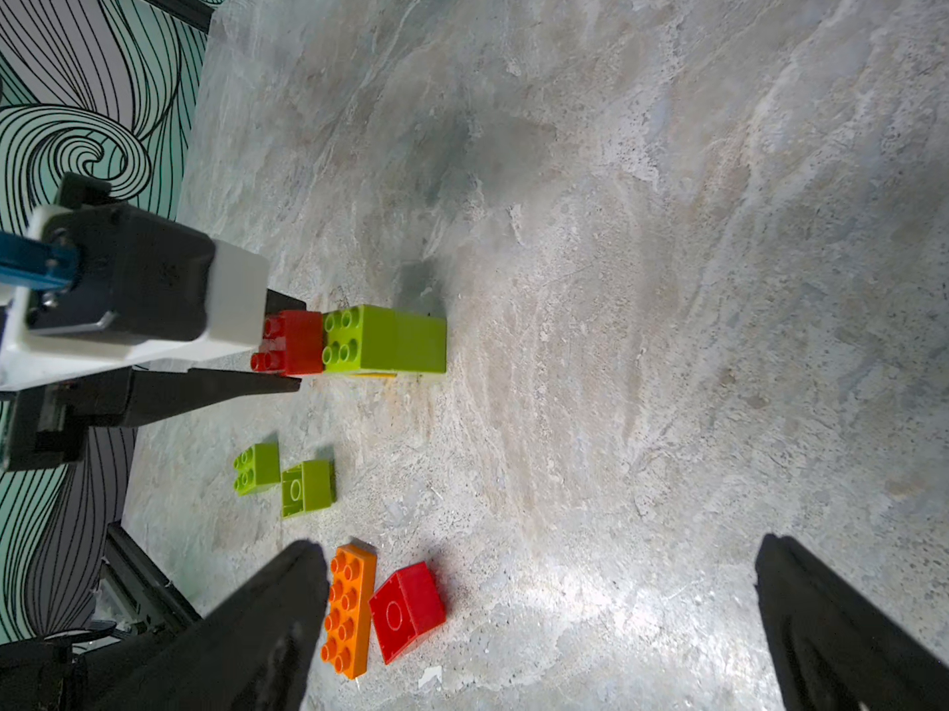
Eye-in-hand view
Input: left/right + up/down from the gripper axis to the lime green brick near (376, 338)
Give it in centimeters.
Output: left 8.2 and down 2.8
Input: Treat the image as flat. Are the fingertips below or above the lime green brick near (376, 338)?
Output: below
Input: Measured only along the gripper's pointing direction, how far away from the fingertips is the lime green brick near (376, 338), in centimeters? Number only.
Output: 13.7
